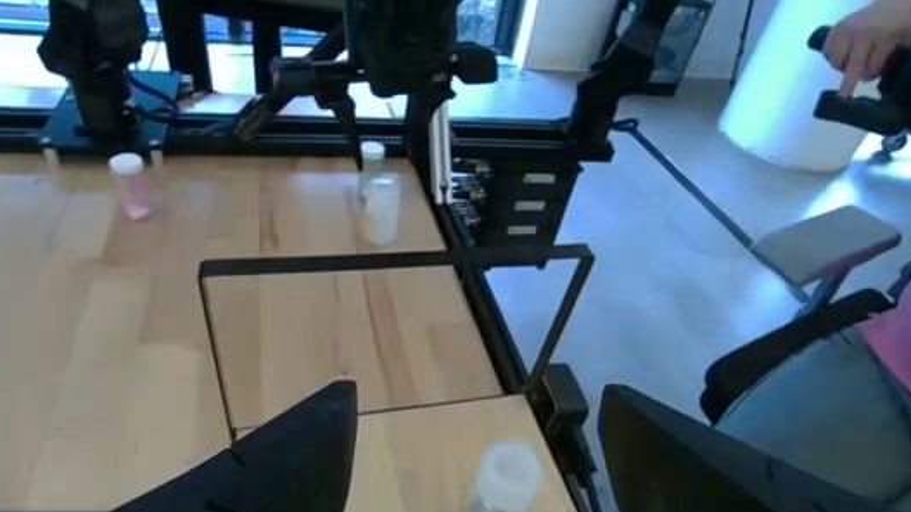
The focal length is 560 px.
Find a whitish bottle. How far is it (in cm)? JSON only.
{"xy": [503, 488], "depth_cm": 28.3}
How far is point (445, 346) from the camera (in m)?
0.493
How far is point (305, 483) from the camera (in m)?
0.072
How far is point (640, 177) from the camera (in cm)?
242.6
